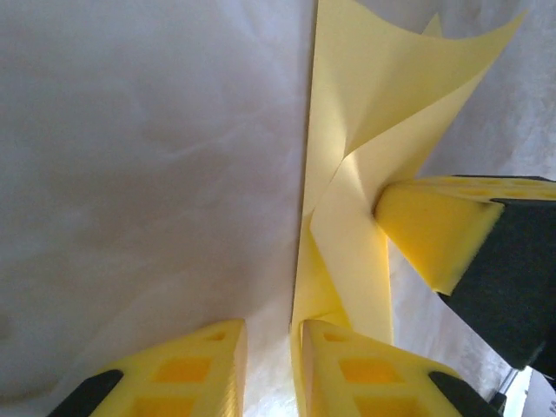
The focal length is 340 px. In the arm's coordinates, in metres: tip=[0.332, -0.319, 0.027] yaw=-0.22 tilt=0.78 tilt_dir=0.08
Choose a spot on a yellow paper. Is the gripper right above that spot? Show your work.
Yellow paper: pixel (391, 87)
Going straight down, the gripper lands at: (252, 321)
Offset right in the picture ≈ 0.061 m
Offset up in the picture ≈ 0.069 m
Picture right, in the arm's axes = (cos(yaw), sin(yaw)) = (cos(-0.22), sin(-0.22)) = (0.976, -0.218)
Picture up, in the arm's axes = (-sin(yaw), cos(yaw)) = (0.218, 0.976)
Move = offset right × picture right + offset up × picture up = 0.061 × (0.976, -0.218) + 0.069 × (0.218, 0.976) = (0.075, 0.054) m
Goal = tip + move = (0.332, -0.319) + (0.075, 0.054) = (0.407, -0.265) m
Length of the move = √(0.075² + 0.054²) = 0.092 m
Lined up (within 0.02 m)? 0.092 ≥ 0.02, so no
